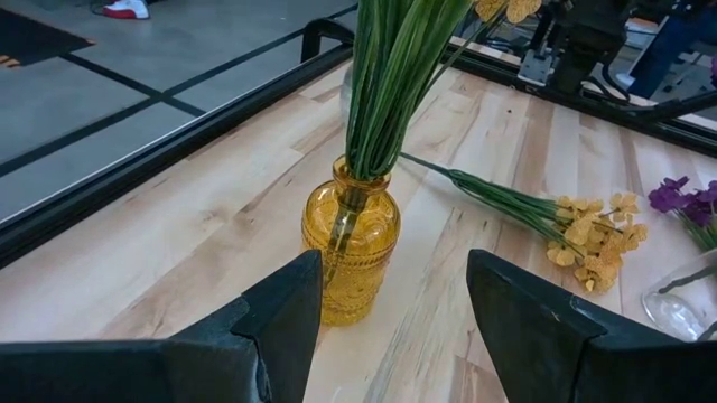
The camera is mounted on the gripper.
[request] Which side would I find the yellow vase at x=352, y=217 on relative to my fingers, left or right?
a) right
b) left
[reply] b) left
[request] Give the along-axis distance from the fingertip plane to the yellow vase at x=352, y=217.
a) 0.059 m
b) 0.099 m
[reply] b) 0.099 m
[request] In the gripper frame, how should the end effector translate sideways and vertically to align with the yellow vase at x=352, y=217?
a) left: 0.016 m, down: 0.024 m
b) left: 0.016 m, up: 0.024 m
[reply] a) left: 0.016 m, down: 0.024 m
